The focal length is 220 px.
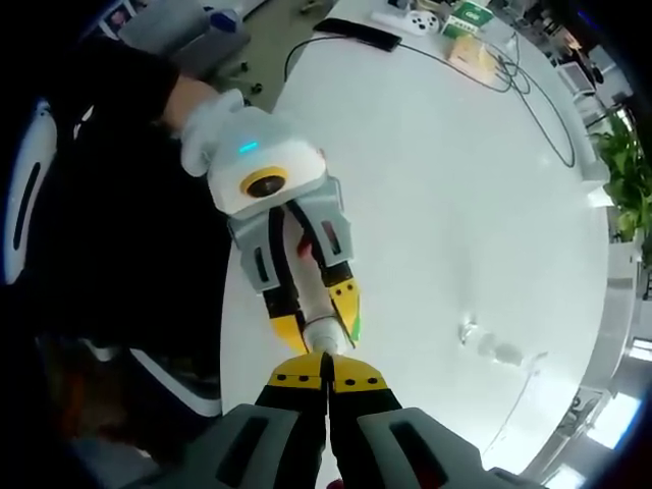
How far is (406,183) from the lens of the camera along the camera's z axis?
0.247 meters

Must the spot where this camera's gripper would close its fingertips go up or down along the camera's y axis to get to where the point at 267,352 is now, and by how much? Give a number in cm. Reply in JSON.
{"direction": "down", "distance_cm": 6.4}

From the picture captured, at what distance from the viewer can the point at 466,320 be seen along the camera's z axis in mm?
248

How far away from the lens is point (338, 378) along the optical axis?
0.079m

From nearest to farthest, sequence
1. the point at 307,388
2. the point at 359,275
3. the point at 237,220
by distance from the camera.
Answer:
the point at 307,388, the point at 237,220, the point at 359,275

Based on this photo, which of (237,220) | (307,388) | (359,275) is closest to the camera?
(307,388)

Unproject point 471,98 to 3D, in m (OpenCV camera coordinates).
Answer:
(0.253, -0.287, 0.266)

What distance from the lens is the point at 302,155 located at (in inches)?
4.24

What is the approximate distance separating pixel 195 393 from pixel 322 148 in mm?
445

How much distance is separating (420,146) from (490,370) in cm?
36.9

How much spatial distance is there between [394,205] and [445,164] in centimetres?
10.5

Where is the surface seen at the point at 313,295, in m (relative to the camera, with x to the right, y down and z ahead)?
(-0.024, 0.048, 0.231)

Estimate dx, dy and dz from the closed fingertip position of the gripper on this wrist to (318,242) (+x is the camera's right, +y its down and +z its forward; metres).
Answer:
(-0.024, -0.062, 0.030)

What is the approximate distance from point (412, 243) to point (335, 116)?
0.191 m

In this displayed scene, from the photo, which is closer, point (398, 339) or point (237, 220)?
point (237, 220)

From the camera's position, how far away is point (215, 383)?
26.8cm

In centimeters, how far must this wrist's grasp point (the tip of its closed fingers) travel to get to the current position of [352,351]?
12.6

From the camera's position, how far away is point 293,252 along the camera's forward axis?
0.228 metres

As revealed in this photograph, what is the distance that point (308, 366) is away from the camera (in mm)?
86

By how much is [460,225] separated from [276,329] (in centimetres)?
25.1

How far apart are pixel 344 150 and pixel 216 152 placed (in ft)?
0.595

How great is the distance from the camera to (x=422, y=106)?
0.836 feet

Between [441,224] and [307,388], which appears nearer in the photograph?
[307,388]

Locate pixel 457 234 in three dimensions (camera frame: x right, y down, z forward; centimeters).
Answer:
(16.0, -2.2, 25.1)

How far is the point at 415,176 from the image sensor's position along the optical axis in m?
0.248

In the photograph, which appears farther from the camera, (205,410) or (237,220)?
(205,410)

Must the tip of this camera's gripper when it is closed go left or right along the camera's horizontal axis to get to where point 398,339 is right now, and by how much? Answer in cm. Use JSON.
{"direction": "right", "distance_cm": 6.6}
